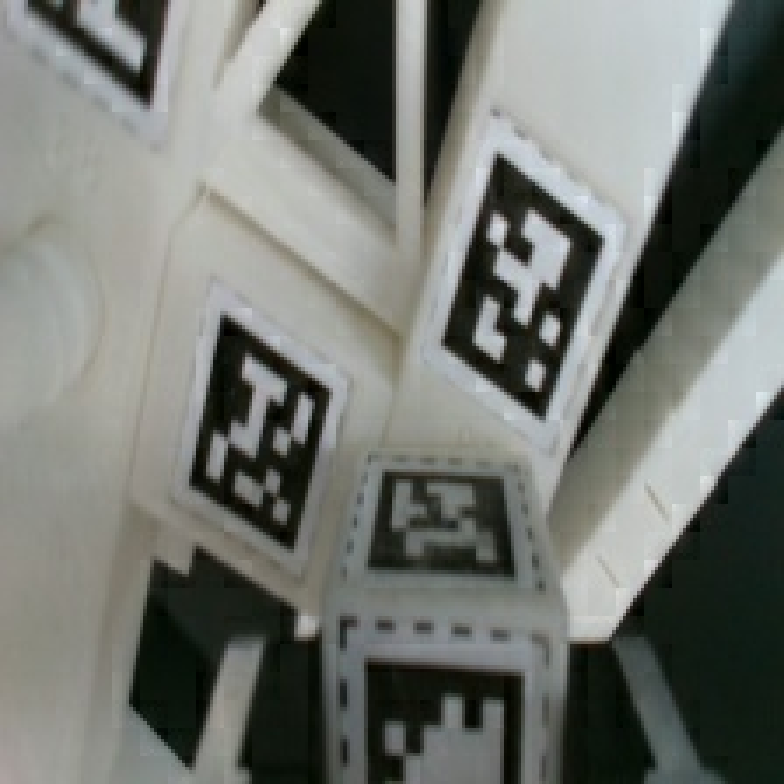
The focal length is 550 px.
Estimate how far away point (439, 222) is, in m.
0.092
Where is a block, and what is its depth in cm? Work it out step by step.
Pixel: (446, 628)
Opposite edges: (327, 617), (565, 617)
Apparent span = 565 - 327 = 238 px
Actual span: about 2.8 cm
Distance = focal length * actual span / apparent span = 550 * 2.8 / 238 = 6.5 cm
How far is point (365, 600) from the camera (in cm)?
6.6
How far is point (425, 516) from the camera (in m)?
0.077
